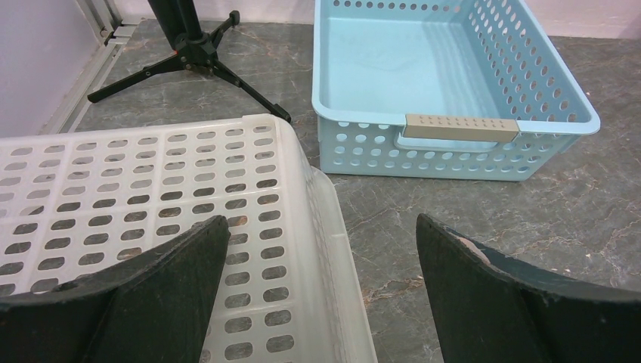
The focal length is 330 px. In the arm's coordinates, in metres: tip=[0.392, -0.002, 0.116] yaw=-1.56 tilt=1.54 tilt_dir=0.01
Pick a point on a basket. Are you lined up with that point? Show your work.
Basket: pixel (448, 97)
Where the gripper would land if it went straight down: (321, 226)
Offset right in the image: about 0.143 m
Offset up in the image: about 0.217 m
Image right, in the arm's axes = (cos(yaw), sin(yaw)) = (cos(-1.56), sin(-1.56)) = (0.011, -1.000)
Image up, in the arm's axes = (-sin(yaw), cos(yaw)) = (1.000, 0.011)
Move = offset right * image right + offset up * image up = 0.143 * (0.011, -1.000) + 0.217 * (1.000, 0.011) = (0.219, -0.141) m
Target = tip + move = (0.392, -0.002) + (0.219, -0.141) = (0.611, -0.143) m
Length of the move = sqrt(0.219^2 + (-0.141)^2) = 0.260 m
Lined up (within 0.02 m)? 0.260 >= 0.02, so no
